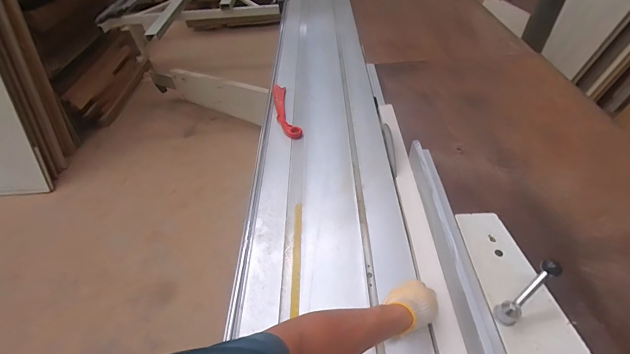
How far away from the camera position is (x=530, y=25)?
2063mm

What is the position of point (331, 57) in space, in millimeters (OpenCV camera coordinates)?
(71, -516, 1318)

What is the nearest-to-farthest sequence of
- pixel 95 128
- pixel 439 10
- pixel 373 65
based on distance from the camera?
1. pixel 373 65
2. pixel 439 10
3. pixel 95 128

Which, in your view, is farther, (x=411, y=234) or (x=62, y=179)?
(x=62, y=179)

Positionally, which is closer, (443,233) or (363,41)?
(443,233)

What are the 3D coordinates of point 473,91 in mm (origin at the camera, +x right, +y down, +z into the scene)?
(572, -311, 1106)

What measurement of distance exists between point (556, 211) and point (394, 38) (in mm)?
1022

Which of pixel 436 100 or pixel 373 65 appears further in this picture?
pixel 373 65

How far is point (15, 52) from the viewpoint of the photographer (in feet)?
5.580

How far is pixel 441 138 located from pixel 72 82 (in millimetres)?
2391

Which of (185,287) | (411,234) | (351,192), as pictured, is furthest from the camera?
(185,287)

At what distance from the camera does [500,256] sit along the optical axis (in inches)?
24.75

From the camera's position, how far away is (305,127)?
1.013 m

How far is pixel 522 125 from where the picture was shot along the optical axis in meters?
0.950

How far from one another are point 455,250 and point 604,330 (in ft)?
0.950

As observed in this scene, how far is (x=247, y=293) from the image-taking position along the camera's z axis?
66.4cm

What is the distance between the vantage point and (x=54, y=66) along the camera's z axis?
1.951 m

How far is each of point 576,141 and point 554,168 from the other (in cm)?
16.3

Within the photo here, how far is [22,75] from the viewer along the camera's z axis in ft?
5.541

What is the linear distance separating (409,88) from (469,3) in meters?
0.919

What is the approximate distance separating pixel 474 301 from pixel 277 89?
93.6 centimetres

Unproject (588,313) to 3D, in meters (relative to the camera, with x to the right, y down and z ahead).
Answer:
(0.525, 0.263, 0.587)

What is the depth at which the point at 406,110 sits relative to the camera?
1.058 m
